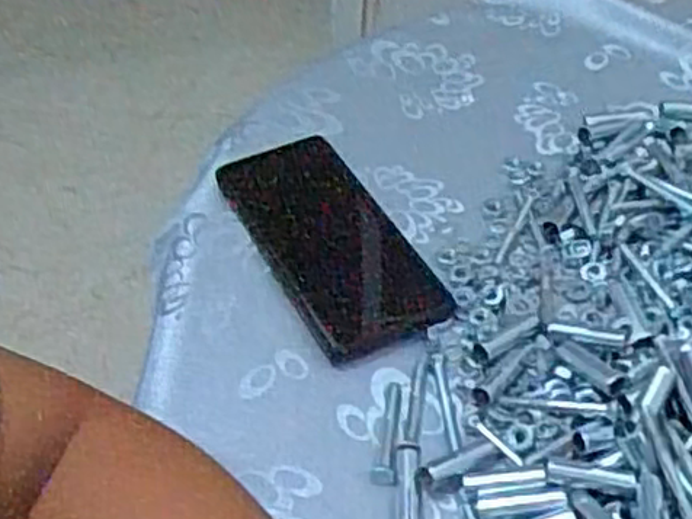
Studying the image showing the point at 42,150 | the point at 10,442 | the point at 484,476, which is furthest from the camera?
the point at 42,150

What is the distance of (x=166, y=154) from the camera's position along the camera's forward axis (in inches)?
67.08

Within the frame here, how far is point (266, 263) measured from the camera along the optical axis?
535 millimetres

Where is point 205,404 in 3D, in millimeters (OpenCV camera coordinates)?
(-71, 73, 475)

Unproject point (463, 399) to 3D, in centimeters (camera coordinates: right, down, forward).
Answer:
(5.9, 7.0, 47.3)

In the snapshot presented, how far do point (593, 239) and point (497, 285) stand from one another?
0.065 metres

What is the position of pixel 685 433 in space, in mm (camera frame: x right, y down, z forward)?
(159, 82, 441)

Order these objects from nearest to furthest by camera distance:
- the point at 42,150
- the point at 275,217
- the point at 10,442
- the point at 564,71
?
the point at 10,442 < the point at 275,217 < the point at 564,71 < the point at 42,150

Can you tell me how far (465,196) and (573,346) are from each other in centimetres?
13.2

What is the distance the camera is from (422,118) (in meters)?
0.628

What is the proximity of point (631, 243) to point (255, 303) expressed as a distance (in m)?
0.214

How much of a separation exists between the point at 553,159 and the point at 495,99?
7.5 centimetres

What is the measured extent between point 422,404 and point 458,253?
10.5 centimetres

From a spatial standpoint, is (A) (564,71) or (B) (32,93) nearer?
(A) (564,71)

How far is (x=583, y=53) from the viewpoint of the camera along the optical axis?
26.64 inches

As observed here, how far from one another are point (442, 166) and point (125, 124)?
4.117 feet

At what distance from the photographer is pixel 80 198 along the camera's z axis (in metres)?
1.665

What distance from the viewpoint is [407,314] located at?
1.680ft

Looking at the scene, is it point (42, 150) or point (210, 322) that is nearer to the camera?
point (210, 322)

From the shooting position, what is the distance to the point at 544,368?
474 mm

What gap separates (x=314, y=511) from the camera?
43.3 centimetres

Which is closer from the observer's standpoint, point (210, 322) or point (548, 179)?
point (210, 322)

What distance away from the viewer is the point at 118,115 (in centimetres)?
175.8
